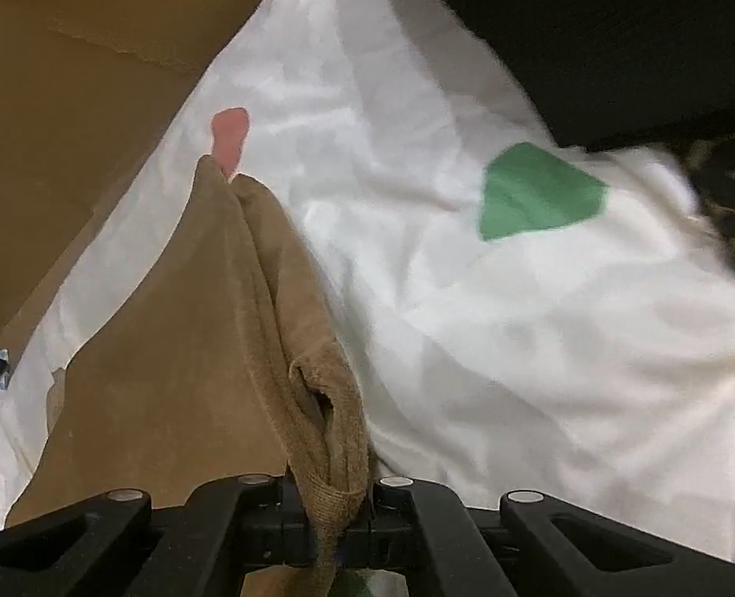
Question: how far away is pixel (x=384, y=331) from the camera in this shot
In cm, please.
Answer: 25.2

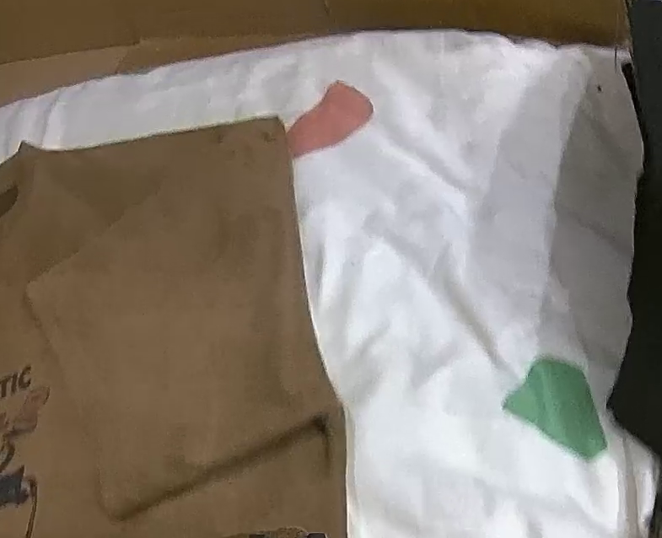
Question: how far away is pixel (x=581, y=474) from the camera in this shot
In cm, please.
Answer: 25.1

